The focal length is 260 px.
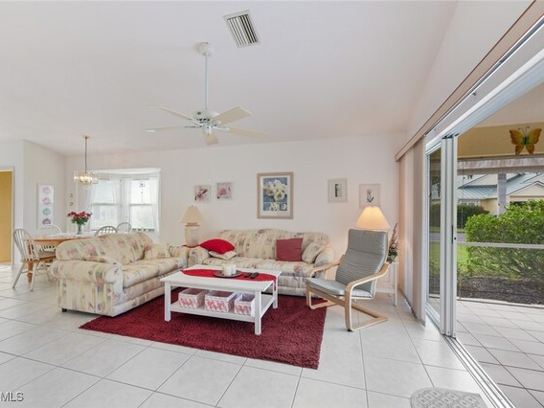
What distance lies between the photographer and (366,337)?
256 cm

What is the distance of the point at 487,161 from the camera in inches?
96.2

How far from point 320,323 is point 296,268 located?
95 cm

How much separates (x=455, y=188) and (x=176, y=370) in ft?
9.59

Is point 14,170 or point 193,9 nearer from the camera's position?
point 193,9

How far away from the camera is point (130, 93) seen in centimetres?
342

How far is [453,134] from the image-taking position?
8.31 ft

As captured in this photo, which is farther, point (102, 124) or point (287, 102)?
point (102, 124)

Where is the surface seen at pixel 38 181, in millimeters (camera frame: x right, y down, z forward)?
(-5150, -497, 5507)

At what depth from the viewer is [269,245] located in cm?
443

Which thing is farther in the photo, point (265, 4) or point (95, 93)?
point (95, 93)

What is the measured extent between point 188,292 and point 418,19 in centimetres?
352

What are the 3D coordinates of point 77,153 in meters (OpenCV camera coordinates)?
(-4.60, -1.19, 5.91)

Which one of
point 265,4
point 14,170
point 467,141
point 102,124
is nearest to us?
point 265,4

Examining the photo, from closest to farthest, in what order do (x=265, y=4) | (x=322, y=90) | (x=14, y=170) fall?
(x=265, y=4), (x=322, y=90), (x=14, y=170)

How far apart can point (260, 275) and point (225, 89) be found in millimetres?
2368

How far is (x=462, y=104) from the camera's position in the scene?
81.8 inches

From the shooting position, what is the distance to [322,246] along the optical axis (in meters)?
4.05

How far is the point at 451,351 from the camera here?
7.65 ft

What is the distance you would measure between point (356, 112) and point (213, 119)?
7.64 feet

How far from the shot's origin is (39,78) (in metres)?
3.15

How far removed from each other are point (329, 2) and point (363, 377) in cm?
295

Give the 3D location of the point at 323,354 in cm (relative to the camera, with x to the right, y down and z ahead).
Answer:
(44, 130, 225)
